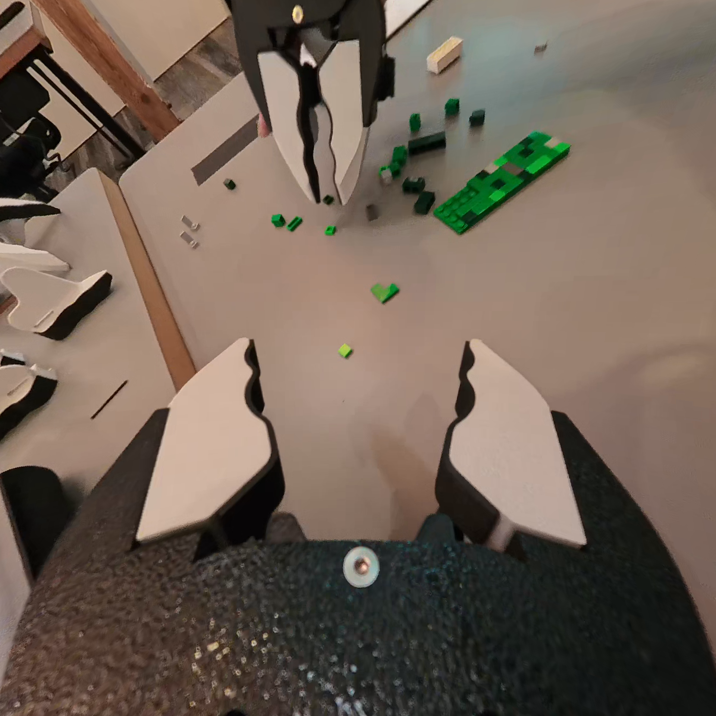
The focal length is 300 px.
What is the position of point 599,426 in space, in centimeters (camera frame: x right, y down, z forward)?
(12.3, 3.5, 15.3)

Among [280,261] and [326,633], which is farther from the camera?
[280,261]

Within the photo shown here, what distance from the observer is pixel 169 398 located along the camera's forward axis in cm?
21.7

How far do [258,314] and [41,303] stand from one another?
0.671ft

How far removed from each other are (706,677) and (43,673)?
9.3cm

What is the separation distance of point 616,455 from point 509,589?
0.469 feet

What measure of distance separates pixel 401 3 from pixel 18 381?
0.59 metres

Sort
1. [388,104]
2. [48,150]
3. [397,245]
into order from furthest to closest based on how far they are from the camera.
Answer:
[48,150] → [388,104] → [397,245]

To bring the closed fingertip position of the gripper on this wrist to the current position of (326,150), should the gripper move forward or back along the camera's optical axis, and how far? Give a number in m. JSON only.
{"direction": "forward", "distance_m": 0.173}

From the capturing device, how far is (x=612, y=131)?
0.21m

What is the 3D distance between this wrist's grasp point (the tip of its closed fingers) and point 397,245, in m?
0.13

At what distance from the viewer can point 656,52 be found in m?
0.23

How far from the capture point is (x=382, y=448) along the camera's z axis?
0.606 ft

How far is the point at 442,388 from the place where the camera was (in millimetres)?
186

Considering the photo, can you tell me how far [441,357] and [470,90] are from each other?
0.27 m

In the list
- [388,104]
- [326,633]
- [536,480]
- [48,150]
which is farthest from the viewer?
[48,150]

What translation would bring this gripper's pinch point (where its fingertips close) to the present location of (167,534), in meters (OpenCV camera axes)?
(-0.037, 0.043, -0.087)

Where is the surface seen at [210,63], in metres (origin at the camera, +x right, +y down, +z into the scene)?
(-1.183, -2.361, 2.409)

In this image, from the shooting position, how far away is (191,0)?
2505mm

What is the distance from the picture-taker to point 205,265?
31.2 centimetres

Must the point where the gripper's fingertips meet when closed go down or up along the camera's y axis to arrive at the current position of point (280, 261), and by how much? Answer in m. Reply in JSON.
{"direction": "up", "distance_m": 0.080}

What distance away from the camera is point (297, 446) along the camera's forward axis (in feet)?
0.67

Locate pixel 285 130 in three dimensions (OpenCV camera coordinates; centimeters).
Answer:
(-5.2, -16.4, 21.7)

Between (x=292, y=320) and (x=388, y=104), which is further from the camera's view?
(x=388, y=104)

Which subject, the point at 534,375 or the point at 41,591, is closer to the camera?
the point at 41,591

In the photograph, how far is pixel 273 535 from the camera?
5.7cm

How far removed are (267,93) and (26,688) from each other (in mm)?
280
